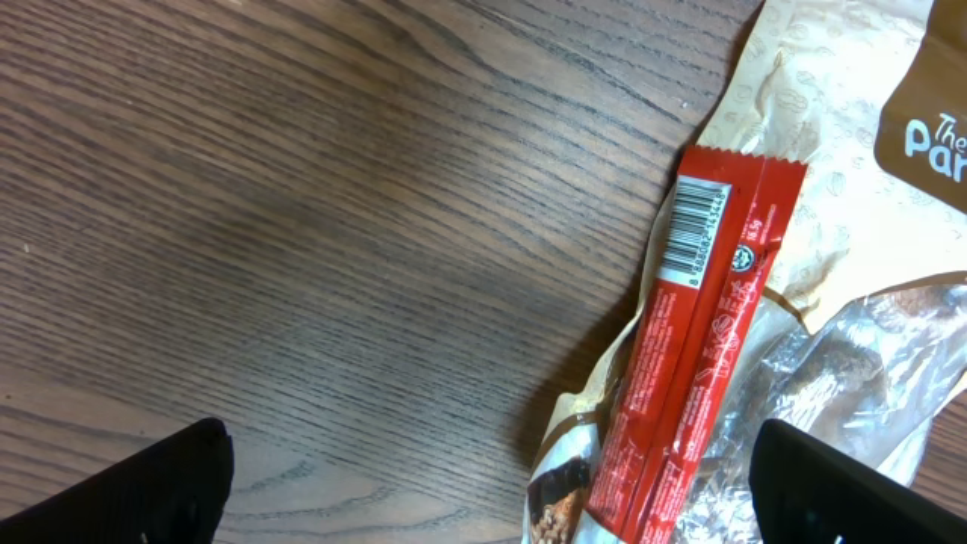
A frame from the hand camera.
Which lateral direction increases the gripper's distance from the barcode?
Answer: Left.
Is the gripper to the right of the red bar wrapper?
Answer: No.
